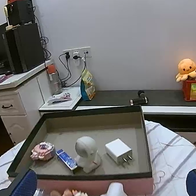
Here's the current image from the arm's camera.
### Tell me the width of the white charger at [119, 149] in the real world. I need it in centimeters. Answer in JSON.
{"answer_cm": 5.8}

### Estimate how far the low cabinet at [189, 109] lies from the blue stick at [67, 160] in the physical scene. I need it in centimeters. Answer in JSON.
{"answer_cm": 96.6}

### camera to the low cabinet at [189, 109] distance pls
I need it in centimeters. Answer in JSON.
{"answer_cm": 110.1}

